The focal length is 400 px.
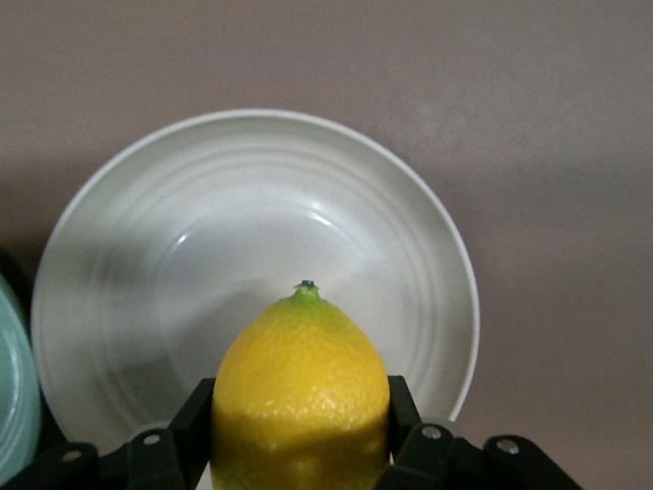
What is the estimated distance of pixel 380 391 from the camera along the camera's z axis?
0.12 metres

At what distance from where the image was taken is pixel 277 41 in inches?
6.94

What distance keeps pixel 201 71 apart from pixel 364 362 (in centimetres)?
14.3

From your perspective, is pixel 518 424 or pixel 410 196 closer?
pixel 410 196

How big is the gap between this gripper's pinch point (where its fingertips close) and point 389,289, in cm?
5.8

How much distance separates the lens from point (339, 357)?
0.398 ft

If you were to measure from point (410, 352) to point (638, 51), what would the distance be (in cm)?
17.9

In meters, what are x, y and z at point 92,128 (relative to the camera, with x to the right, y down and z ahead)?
(-0.106, -0.053, 0.175)

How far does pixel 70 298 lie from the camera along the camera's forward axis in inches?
6.48

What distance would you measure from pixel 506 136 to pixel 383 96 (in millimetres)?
62

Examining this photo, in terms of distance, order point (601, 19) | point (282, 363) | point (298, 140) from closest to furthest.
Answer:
point (282, 363)
point (298, 140)
point (601, 19)

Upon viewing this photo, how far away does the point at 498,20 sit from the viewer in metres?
0.18

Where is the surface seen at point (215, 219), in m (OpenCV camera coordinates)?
(-0.050, -0.012, 0.174)

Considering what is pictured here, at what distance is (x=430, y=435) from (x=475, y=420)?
0.11 m

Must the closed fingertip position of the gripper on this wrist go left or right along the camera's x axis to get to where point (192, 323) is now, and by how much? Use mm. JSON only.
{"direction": "left", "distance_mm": 51}

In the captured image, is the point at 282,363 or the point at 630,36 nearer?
the point at 282,363

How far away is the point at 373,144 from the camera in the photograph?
161 mm

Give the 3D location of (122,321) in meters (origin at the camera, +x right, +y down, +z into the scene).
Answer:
(-0.091, 0.033, 0.174)

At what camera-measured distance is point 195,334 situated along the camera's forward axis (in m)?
0.18

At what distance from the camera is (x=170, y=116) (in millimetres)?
176

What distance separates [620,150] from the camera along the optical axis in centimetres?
19.1

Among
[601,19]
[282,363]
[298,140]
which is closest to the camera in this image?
[282,363]

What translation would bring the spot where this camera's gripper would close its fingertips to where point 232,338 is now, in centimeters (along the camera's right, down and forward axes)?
(-3.4, -1.8, 1.7)

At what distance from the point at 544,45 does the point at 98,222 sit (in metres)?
0.21

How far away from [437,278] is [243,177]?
3.78 inches

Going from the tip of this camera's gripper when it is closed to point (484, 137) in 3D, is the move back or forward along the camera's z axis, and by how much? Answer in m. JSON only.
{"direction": "forward", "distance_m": 0.023}
